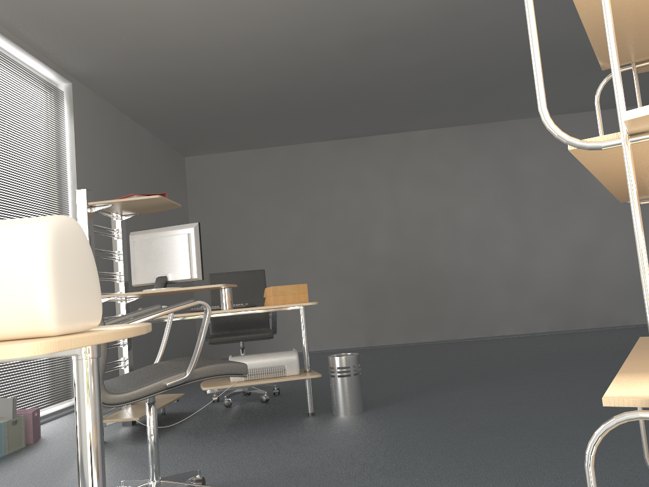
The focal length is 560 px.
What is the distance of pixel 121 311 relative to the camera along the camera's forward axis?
3928mm

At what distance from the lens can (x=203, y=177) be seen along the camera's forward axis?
8227mm

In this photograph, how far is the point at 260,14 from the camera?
4389 millimetres

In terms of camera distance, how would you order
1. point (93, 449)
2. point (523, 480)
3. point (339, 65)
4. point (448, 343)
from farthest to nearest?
point (448, 343) > point (339, 65) > point (523, 480) > point (93, 449)

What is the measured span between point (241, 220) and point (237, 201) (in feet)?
0.90

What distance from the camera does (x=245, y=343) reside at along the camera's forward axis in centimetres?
795

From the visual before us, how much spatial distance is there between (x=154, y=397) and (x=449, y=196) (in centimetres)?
632

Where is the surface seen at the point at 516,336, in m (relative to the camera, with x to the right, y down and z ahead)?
(2.59, 1.26, 7.60)

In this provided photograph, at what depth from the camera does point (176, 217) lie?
25.1 ft

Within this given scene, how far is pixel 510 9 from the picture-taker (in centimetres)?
468

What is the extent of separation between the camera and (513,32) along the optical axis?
5112mm

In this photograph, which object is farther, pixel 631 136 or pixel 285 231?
pixel 285 231

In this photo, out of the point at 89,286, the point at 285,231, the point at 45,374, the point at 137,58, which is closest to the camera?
the point at 89,286

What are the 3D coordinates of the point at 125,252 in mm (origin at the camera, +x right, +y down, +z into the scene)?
(-1419, 65, 4001)

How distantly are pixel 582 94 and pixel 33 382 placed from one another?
6.78 m

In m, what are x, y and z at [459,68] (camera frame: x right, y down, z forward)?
(1.40, -1.82, 5.83)

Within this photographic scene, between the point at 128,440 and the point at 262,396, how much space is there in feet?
3.69

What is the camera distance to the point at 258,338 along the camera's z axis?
4.24 metres

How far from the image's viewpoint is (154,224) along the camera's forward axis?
22.5 feet

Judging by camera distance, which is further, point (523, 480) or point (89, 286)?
point (523, 480)

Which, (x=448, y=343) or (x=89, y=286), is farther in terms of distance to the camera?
(x=448, y=343)

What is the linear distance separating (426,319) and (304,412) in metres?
4.27

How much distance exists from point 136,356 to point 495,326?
4.65 meters
